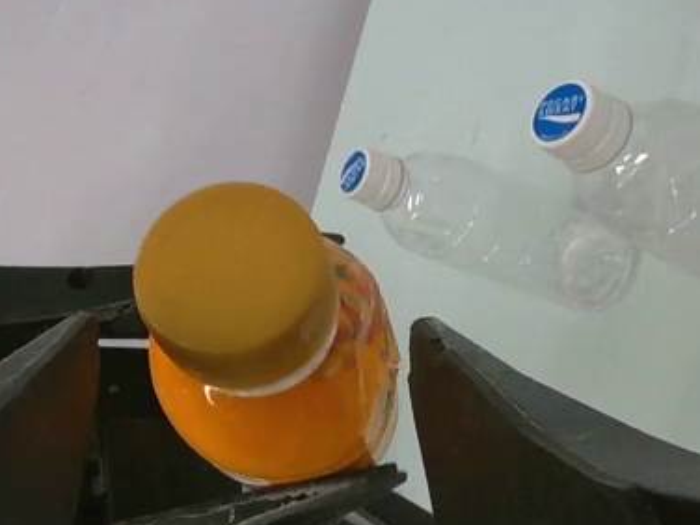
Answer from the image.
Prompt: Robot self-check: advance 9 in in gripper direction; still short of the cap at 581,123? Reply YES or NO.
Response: NO

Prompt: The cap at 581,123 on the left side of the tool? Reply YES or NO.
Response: NO

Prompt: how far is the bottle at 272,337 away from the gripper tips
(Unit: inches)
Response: 0.6 in

